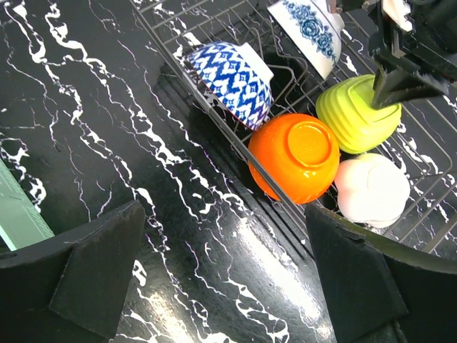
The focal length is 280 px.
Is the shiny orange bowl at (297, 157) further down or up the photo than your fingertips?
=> up
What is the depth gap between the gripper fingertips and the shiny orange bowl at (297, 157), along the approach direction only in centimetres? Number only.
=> 12.9
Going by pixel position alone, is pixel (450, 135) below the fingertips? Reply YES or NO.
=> NO
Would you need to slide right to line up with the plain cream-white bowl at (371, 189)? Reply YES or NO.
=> YES
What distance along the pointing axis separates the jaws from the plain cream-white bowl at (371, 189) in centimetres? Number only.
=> 11.6
